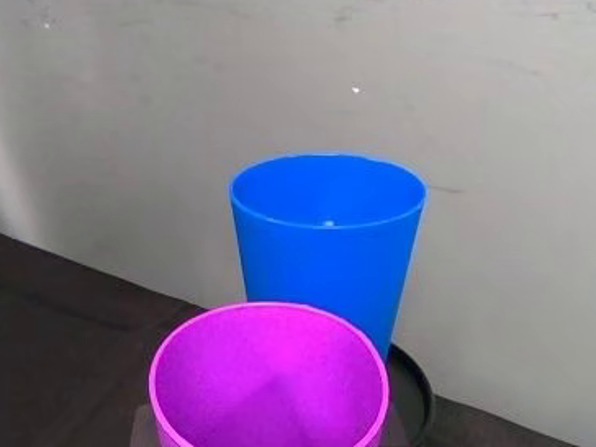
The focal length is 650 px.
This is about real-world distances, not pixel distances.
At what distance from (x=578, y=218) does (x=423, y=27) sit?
0.21 meters

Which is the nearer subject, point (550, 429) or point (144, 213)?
point (550, 429)

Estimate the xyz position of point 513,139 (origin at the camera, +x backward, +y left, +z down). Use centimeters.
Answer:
(-57.1, -18.1, -7.1)

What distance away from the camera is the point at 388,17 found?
1.843ft

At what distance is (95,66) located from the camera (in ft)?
2.43

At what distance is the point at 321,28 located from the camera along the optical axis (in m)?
0.59

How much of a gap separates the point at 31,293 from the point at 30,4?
1.480 feet

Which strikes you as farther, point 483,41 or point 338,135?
point 338,135

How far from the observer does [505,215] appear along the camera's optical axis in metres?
0.61

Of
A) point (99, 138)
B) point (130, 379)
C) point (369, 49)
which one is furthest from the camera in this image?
point (99, 138)

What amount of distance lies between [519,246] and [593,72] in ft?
0.57

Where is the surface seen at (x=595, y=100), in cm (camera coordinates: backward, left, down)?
(-52.5, -22.7, -9.5)

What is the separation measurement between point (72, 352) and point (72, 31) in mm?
472

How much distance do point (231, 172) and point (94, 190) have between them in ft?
0.80

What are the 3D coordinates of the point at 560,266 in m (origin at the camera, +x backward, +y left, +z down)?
(-0.615, -0.235, 0.038)

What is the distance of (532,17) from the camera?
0.51 meters

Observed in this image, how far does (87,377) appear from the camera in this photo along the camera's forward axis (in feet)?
1.24

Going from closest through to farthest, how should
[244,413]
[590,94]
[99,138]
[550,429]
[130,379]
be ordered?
[244,413]
[130,379]
[590,94]
[550,429]
[99,138]

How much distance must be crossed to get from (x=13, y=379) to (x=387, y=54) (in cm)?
40.5

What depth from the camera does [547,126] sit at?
1.810 feet

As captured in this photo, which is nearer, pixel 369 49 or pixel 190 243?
pixel 369 49

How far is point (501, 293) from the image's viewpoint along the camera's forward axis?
662 mm

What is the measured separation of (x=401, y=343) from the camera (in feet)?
2.51
